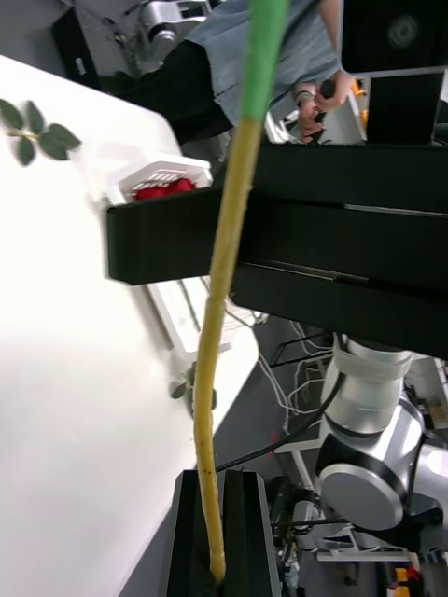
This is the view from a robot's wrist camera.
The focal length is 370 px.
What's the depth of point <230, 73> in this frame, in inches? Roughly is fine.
approx. 45 inches
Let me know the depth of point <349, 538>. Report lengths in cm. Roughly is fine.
approx. 218 centimetres
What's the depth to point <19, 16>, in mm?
approx. 1736 millimetres
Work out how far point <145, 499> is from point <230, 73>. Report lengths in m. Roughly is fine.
approx. 1.19 metres
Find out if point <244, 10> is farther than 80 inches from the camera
no
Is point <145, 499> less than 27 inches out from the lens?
yes
